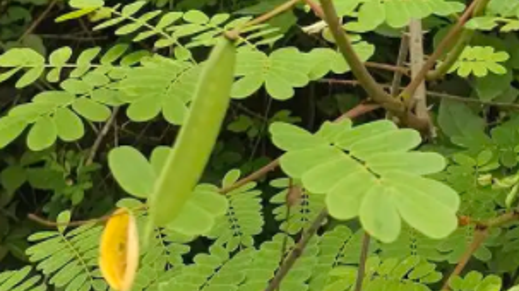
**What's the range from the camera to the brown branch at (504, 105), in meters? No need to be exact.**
~0.84 m

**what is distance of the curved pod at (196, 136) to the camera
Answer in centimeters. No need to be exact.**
~48 cm

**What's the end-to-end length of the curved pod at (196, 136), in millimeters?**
~72 mm

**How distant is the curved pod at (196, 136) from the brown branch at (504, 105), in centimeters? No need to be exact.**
~38 cm

